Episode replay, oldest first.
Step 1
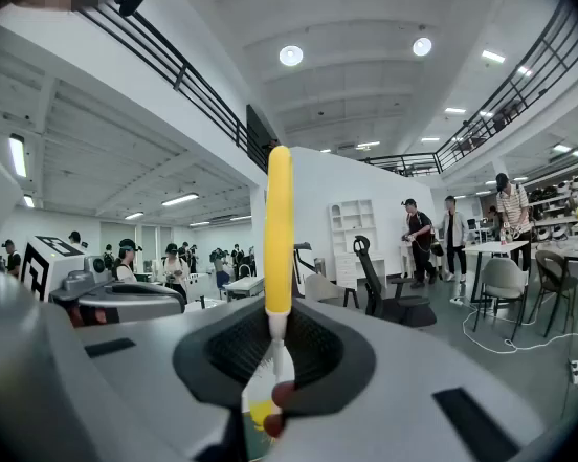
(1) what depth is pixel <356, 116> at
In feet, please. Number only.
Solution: 17.4
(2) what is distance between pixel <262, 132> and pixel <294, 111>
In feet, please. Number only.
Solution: 5.8
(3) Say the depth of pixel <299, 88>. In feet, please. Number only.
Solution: 13.2
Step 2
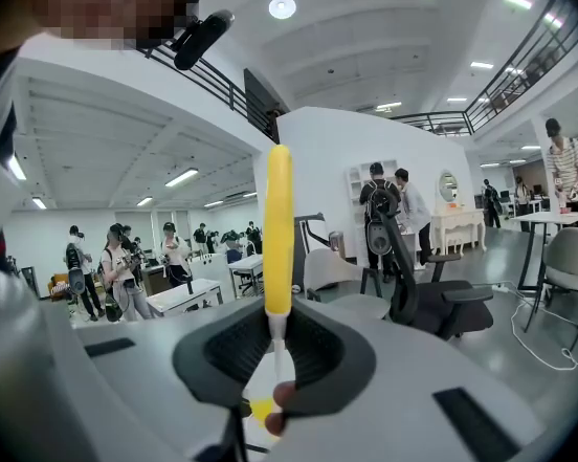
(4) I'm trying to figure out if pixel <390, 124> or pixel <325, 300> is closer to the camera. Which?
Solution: pixel <325, 300>
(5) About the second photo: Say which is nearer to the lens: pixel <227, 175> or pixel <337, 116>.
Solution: pixel <337, 116>
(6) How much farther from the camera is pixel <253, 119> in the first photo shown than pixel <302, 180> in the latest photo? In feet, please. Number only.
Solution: 2.5
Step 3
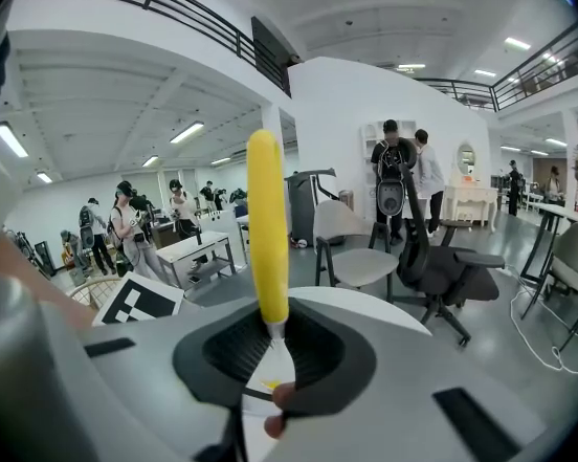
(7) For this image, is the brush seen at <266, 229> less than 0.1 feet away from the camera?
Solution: no
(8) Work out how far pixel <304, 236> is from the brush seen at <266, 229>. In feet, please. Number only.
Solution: 7.0
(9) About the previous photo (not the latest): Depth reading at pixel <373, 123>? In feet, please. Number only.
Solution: 8.2
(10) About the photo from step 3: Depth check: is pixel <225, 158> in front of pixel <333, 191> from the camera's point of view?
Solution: no
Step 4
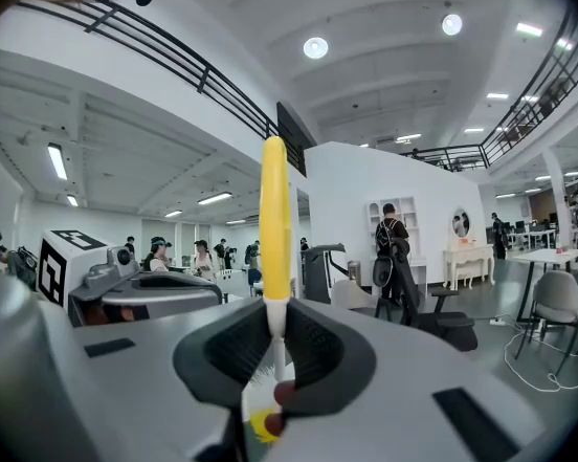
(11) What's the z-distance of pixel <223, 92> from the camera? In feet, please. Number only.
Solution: 6.2
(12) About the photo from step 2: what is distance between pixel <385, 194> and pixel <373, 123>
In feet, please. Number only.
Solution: 9.4
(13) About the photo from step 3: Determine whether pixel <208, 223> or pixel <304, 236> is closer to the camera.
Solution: pixel <304, 236>
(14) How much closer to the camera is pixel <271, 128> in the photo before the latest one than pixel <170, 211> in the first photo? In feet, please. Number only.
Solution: 7.2
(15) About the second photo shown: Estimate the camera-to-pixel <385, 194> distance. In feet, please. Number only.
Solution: 2.4
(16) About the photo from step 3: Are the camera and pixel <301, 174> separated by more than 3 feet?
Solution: yes
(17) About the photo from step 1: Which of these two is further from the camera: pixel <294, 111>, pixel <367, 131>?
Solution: pixel <367, 131>
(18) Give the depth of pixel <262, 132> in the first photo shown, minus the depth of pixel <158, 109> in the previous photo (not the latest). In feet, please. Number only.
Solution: 9.9
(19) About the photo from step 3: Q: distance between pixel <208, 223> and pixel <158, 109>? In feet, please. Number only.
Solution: 10.6
